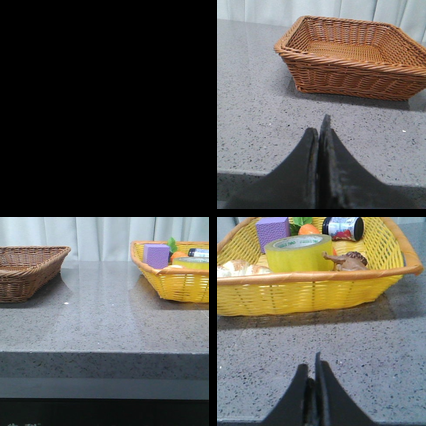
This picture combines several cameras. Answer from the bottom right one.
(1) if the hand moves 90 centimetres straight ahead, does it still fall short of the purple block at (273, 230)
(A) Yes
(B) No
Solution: B
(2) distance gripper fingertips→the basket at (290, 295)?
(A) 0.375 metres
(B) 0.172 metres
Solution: B
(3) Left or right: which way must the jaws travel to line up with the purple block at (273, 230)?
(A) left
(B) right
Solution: A
